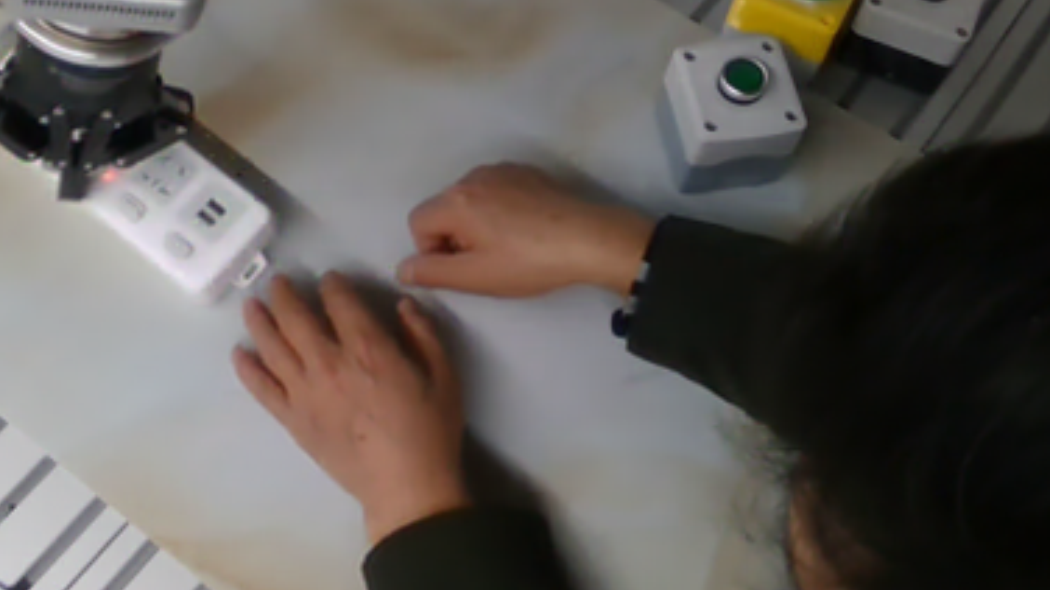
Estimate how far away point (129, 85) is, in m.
0.67
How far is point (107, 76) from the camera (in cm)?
65.4
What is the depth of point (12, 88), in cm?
70.4
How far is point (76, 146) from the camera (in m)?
0.74
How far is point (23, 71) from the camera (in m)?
0.69
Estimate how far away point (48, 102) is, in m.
0.71
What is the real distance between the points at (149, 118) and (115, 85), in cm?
9.8
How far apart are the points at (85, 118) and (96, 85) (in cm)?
7.0
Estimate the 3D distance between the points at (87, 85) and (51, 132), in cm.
10.1
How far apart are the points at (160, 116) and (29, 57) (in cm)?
10.1
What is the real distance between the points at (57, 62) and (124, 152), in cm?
12.1
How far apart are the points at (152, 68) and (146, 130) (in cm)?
9.8
